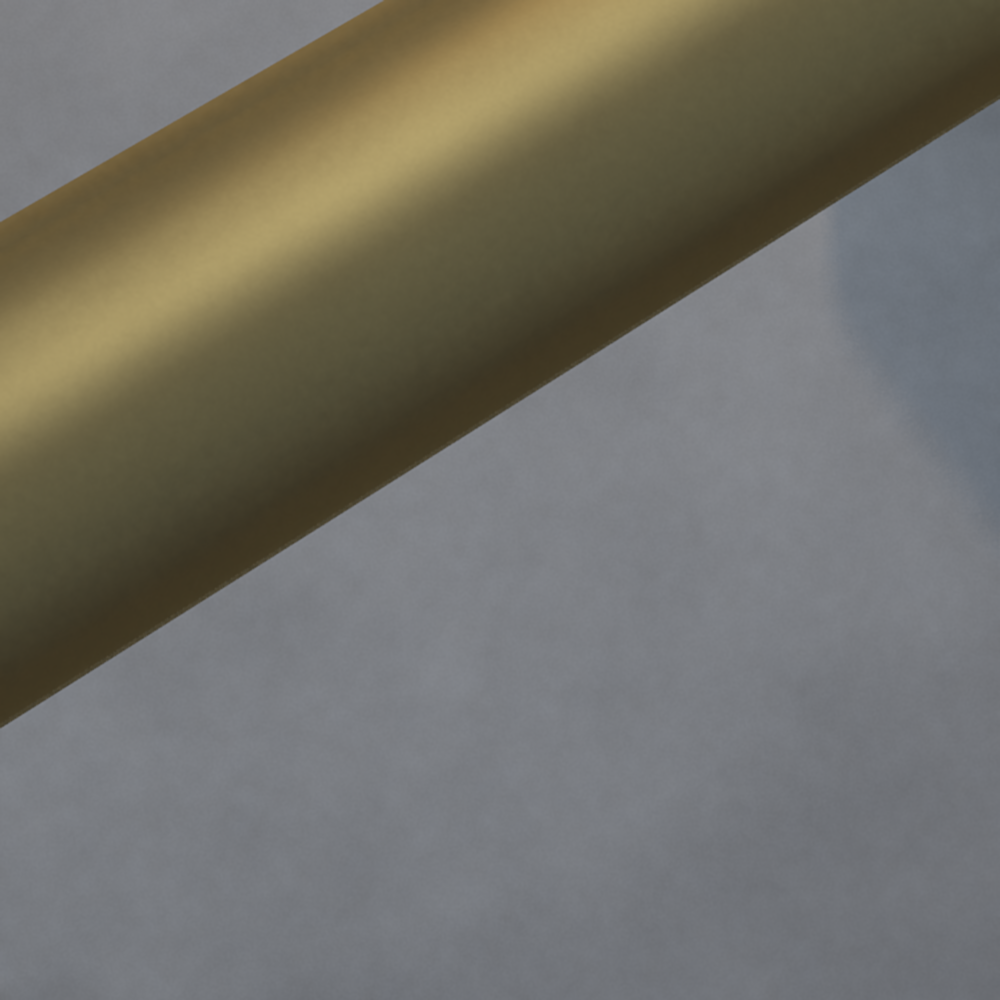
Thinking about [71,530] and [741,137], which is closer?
[71,530]

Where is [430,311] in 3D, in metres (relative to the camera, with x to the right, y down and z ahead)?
(-0.010, -0.026, 0.541)

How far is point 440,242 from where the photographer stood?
54.1 centimetres

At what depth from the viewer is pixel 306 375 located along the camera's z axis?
1.750 feet

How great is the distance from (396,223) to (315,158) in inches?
0.58

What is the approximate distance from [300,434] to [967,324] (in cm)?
49.8

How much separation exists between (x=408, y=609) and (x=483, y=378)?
17.29 inches

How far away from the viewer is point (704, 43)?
0.557 m

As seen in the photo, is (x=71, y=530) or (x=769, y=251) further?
(x=769, y=251)

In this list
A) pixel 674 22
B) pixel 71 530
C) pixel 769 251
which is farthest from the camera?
pixel 769 251

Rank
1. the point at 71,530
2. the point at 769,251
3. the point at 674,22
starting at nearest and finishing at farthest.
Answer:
the point at 71,530 → the point at 674,22 → the point at 769,251

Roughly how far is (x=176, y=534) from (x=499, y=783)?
0.453 meters

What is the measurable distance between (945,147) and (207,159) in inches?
20.02

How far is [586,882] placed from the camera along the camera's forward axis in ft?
3.182

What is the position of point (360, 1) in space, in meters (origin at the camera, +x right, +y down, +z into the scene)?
(-0.037, -0.133, 1.035)

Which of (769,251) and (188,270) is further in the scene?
(769,251)

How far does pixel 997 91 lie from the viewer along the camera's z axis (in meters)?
0.593

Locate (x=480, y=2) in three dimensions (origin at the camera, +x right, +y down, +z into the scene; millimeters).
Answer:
(-3, -72, 558)

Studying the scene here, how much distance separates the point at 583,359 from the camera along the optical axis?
577 mm

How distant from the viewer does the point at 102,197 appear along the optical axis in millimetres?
540

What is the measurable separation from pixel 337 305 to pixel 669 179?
0.180 feet

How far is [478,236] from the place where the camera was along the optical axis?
21.39 inches

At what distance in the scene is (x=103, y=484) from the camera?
0.522 m
